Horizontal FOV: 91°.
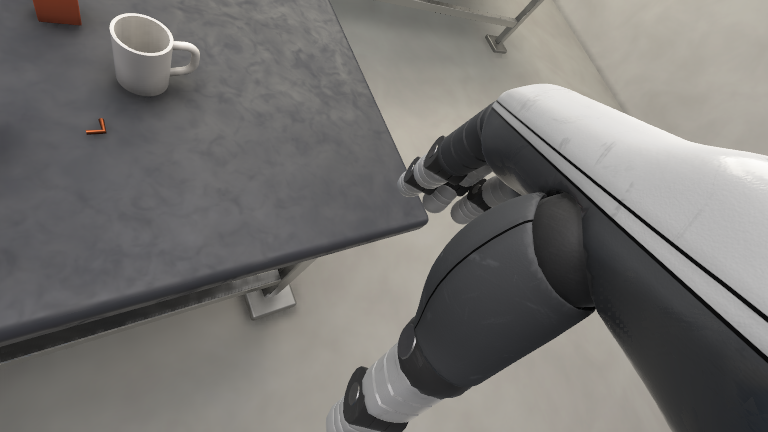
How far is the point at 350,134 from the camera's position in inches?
26.68

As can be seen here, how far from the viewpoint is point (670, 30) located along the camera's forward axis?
3184 mm

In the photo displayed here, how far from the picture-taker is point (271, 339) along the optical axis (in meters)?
1.17

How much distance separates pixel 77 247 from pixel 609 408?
217.3cm

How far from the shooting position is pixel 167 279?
0.44 meters

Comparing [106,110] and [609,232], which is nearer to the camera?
[609,232]

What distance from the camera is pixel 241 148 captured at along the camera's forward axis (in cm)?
55.7

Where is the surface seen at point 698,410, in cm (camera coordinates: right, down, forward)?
(5.6, 3.5, 6.7)

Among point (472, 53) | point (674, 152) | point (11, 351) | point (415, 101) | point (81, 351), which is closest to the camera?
point (674, 152)

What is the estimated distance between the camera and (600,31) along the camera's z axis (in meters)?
3.60

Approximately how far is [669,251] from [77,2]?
0.67 meters

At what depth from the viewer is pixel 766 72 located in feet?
9.16

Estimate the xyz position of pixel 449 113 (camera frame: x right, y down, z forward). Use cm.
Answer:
(37.4, -58.6, 214.6)

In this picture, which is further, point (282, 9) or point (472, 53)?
point (472, 53)

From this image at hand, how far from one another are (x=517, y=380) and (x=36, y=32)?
1767 millimetres

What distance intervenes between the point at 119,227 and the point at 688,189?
20.32 inches

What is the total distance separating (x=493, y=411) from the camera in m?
1.47

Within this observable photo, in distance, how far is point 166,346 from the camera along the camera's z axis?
103.0 cm

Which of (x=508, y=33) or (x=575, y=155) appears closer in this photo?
(x=575, y=155)

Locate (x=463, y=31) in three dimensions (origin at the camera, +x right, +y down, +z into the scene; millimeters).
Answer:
(558, -1296, 2638)

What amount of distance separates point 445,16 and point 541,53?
1067mm

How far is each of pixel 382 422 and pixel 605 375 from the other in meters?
2.17

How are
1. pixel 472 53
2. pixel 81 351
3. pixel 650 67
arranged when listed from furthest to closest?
pixel 650 67 > pixel 472 53 > pixel 81 351
